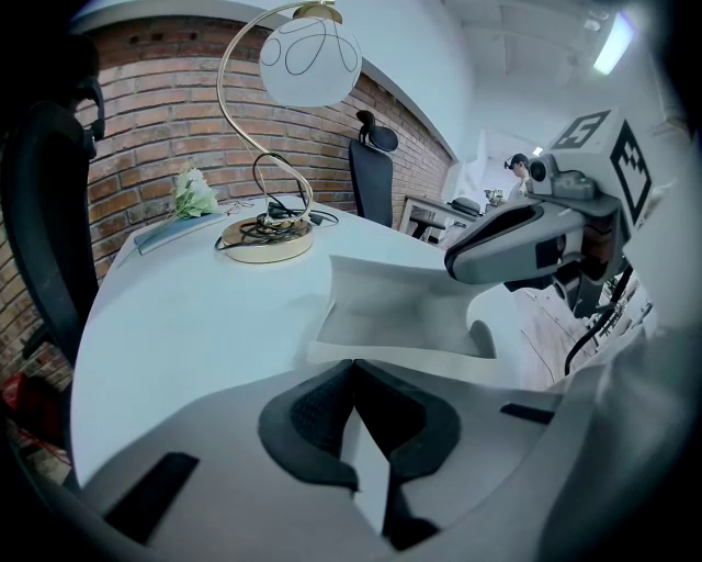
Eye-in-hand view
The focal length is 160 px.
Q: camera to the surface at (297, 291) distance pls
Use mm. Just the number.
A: 179
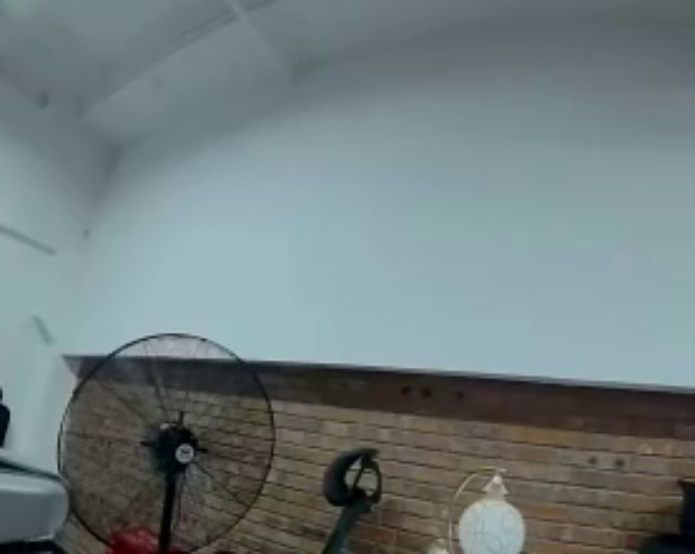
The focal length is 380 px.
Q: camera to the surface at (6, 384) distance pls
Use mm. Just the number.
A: 1918
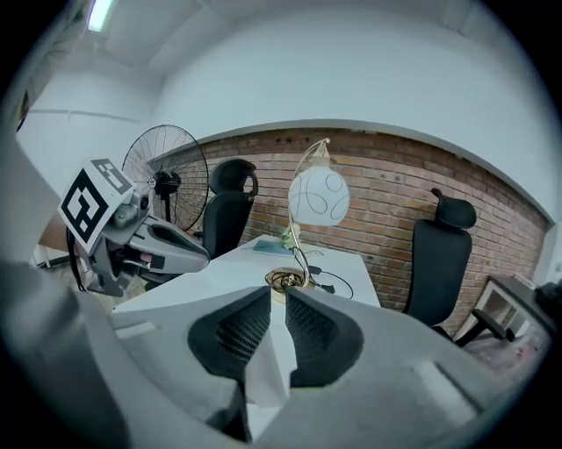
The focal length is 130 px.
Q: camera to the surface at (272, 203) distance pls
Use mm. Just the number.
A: 881
